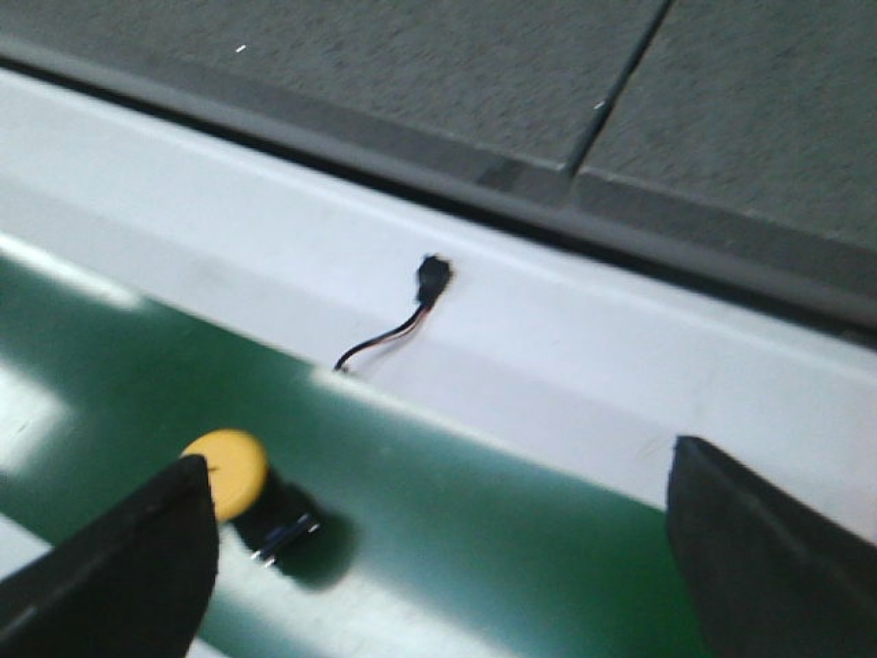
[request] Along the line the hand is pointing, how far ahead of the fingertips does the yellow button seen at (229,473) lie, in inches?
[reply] Around 5.2 inches.
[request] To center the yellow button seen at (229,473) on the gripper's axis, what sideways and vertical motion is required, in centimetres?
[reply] Left 8.6 centimetres and down 8.4 centimetres.
